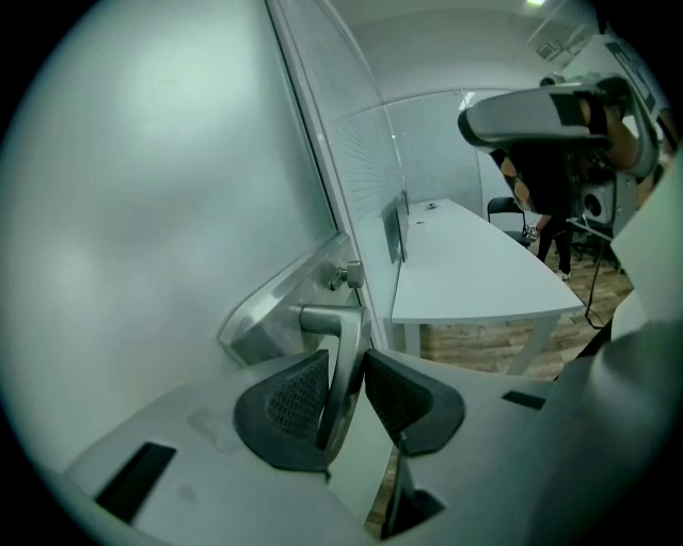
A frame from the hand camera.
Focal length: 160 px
I want to know how far point (410,169) is from the camera. Measure in centimetres.
211.0 cm.
I need the actual distance from point (442,299) to point (372,218), not the on-screen one. Measure in centimetres.
32.6 cm.
How far away from the viewer does point (335,210) sit, in centimetres?
20.9 cm.
Distance of point (372,218) from the lens, in centimetres?
45.6 cm.
